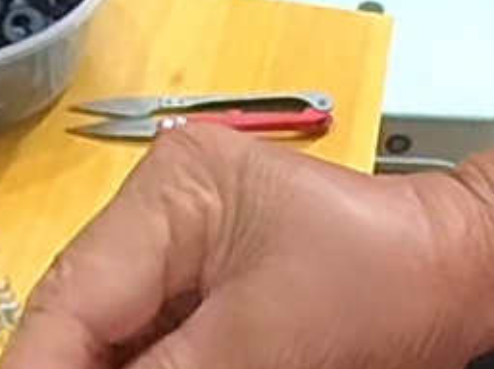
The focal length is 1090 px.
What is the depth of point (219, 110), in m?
0.432
